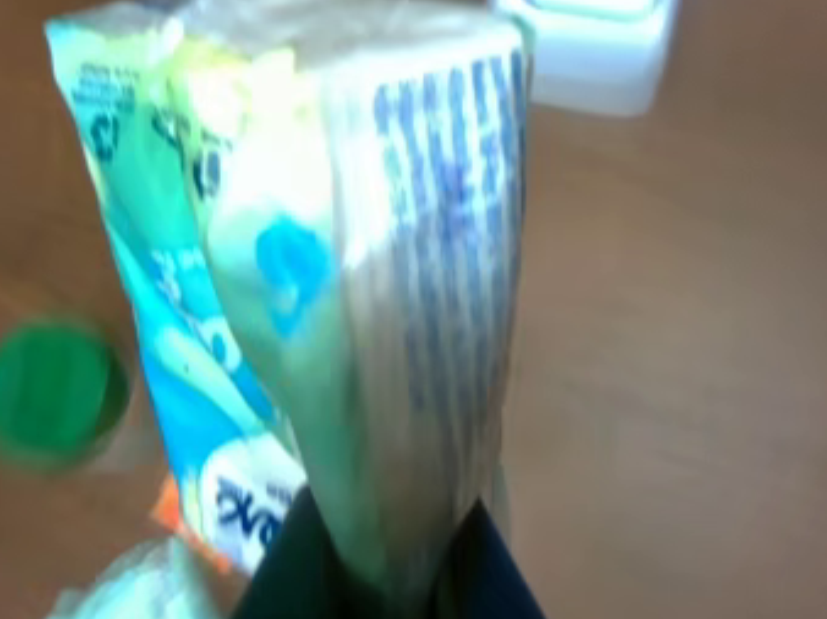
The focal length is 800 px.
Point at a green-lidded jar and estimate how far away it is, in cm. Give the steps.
Pixel: (52, 382)
Endpoints: (17, 463), (84, 329)
Apparent size = √((84 - 17)² + (463 - 329)²) = 150 px
Physical size ≈ 6.6 cm
Distance = focal length × physical size / apparent size = 800 × 6.6 / 150 = 35.2 cm
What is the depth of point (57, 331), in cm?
36.9
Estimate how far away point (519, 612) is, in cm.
6.3
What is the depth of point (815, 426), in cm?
38.0
